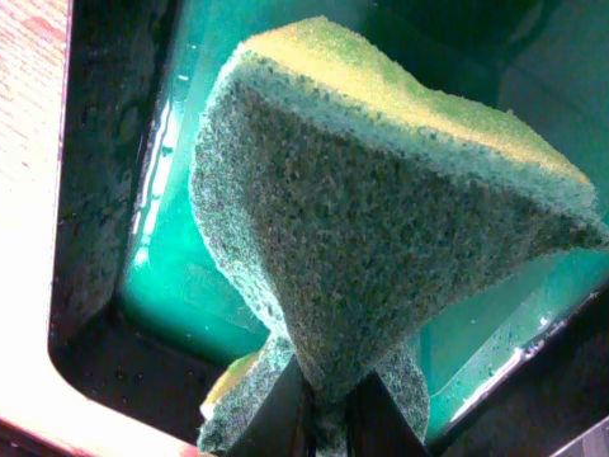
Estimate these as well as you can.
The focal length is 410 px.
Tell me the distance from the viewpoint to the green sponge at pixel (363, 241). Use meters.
Around 0.065 m
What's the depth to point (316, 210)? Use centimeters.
Around 6.5 cm
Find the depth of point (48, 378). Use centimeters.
Around 26.2 cm
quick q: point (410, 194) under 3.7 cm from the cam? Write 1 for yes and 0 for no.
0
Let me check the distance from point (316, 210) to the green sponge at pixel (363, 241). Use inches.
Around 0.4 in
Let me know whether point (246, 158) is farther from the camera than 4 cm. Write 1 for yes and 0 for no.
1
